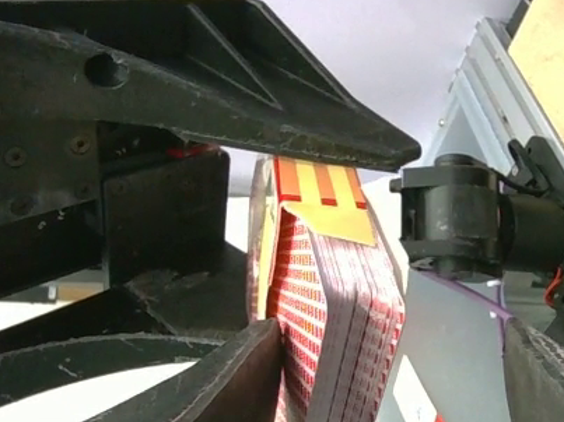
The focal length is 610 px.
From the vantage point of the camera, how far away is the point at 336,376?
12.3 centimetres

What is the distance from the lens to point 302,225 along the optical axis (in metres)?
0.133

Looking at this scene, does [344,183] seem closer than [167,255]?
Yes

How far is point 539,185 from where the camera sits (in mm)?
494

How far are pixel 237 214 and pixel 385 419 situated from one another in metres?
0.347

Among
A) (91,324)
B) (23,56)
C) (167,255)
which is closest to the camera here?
(23,56)

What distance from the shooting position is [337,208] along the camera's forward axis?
138mm

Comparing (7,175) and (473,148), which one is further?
(473,148)

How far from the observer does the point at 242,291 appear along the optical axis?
8.57 inches

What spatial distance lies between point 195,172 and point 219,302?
0.151 ft

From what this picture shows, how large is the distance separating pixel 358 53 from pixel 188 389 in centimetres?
63.0

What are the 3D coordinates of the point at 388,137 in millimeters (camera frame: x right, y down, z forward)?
(29, -20, 166)

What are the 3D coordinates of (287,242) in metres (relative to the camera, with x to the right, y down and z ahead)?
(0.002, 0.007, 0.143)

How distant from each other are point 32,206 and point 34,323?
0.124 ft

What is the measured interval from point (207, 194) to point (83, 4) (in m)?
0.080

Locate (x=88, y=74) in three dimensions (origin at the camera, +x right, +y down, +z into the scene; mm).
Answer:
(-45, -32, 158)

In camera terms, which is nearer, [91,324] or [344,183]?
[344,183]

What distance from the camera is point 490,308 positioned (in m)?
0.562

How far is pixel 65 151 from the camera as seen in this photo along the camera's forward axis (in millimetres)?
188

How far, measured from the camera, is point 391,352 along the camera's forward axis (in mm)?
118

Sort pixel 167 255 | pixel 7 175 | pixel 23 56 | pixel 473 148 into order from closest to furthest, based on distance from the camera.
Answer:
pixel 23 56 < pixel 7 175 < pixel 167 255 < pixel 473 148

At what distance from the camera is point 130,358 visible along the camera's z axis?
0.662ft

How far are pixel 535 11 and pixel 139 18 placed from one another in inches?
19.50
